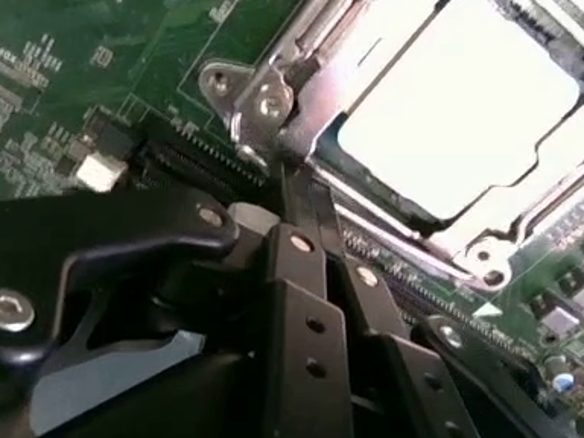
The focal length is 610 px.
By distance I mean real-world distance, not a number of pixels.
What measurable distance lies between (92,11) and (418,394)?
0.353 ft

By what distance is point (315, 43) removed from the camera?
13.4 cm

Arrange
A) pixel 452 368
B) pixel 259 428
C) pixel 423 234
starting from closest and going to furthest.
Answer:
pixel 259 428 → pixel 452 368 → pixel 423 234

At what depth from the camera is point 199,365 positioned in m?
0.084

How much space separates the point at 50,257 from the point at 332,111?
78 mm

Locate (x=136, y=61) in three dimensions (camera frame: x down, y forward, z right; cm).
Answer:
(-3.7, 14.1, -3.7)

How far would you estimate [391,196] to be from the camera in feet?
0.509

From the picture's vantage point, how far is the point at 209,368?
0.084 metres

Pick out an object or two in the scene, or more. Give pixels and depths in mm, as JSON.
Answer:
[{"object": "cpu", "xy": [466, 99], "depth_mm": 139}]

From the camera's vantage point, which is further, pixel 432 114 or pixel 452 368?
pixel 432 114

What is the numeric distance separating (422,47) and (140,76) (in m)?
0.065

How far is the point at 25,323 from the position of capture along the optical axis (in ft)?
0.231

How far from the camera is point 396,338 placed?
101mm

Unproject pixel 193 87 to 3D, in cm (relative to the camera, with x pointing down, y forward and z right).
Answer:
(-3.1, 14.5, -2.4)

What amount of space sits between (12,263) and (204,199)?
0.147ft

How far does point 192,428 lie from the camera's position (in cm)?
7.3

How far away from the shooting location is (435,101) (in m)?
0.139
